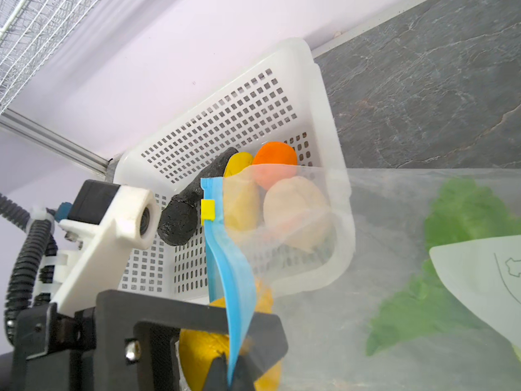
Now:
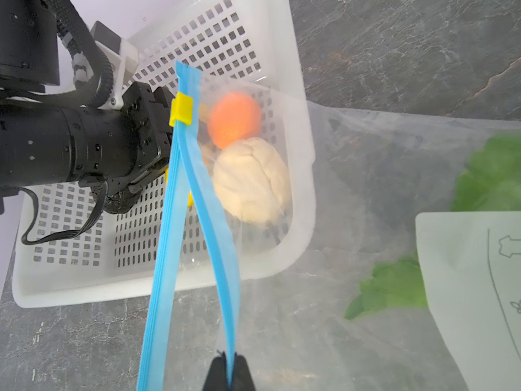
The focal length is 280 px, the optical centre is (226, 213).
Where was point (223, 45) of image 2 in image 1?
[264, 103]
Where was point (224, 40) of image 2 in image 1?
[266, 99]
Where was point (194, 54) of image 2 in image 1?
[241, 111]
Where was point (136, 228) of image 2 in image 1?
[193, 258]
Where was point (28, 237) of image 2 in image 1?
hidden
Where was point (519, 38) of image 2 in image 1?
out of view
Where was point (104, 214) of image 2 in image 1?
[165, 246]
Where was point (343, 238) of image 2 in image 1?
[382, 258]
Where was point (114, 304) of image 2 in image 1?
hidden
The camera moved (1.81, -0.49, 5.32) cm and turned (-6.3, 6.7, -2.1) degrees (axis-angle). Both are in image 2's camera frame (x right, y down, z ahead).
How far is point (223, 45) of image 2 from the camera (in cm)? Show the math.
Same point in image 1: (264, 103)
Lens distortion: small, but non-square pixels can throw off triangulation
Estimated depth: about 30.8 cm
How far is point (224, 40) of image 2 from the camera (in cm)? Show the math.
Same point in image 1: (266, 99)
Lens distortion: small, but non-square pixels can throw off triangulation
Estimated depth: about 30.4 cm
